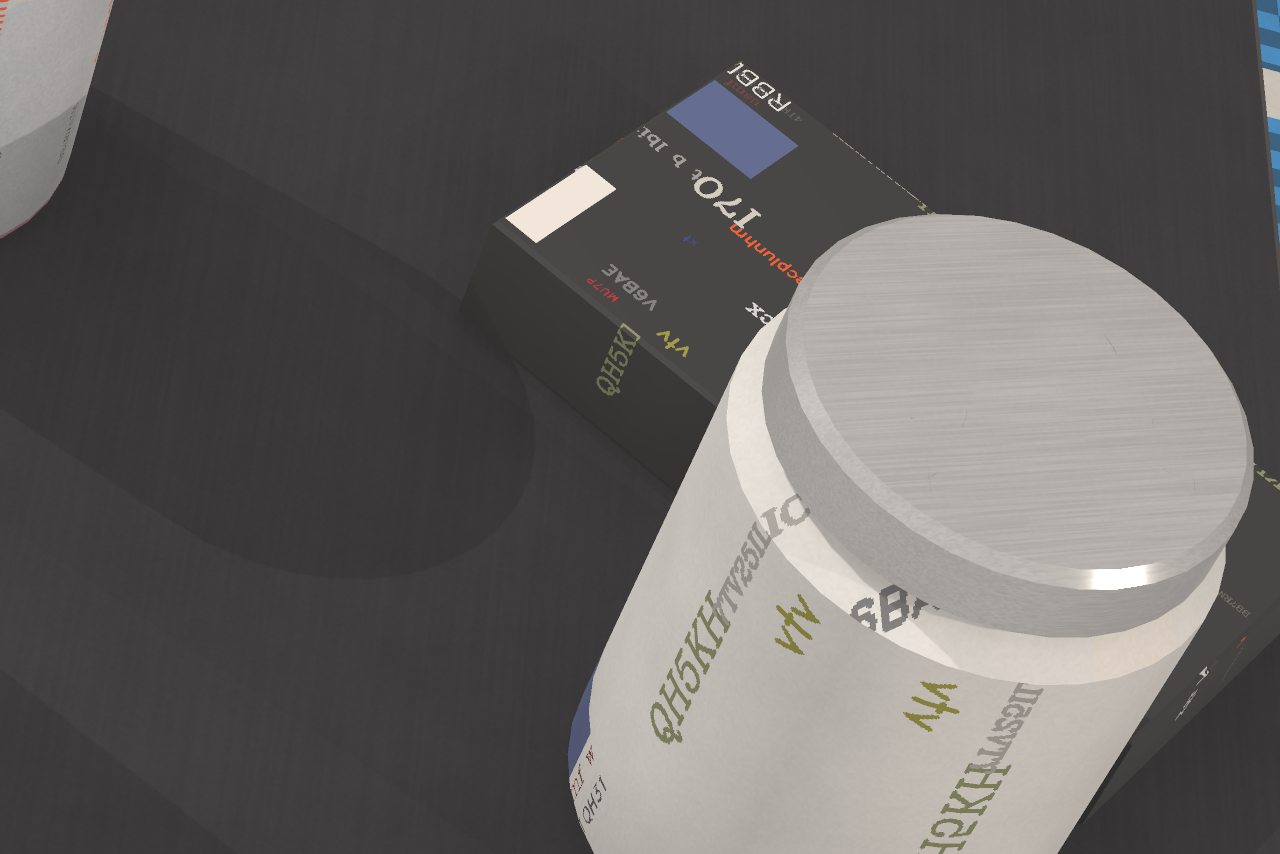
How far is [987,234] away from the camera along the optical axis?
2.014 feet

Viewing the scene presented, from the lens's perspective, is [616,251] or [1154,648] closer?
[1154,648]

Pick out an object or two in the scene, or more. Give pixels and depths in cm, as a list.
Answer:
- jar (919, 559): 57.2 cm

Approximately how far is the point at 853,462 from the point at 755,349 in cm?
4.2

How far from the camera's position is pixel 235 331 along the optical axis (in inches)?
27.84

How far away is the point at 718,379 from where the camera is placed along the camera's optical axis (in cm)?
70.0

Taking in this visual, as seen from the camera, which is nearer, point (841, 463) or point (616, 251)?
point (841, 463)

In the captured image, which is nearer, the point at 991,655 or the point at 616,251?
the point at 991,655

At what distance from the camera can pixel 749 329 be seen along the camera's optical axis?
0.711 metres

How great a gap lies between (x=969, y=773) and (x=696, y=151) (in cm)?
17.8

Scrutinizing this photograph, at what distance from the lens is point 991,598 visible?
57.3 centimetres

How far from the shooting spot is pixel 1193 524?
0.585 m

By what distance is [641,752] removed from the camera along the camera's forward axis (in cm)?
62.8

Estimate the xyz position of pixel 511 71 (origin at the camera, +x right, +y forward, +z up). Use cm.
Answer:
(-2.5, 77.4, 6.8)

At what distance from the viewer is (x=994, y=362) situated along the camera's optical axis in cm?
59.5

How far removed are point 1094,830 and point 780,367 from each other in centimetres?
13.9

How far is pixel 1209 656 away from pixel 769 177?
12.2 cm

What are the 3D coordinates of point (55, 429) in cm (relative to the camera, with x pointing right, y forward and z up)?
(-9.8, 67.9, 0.0)
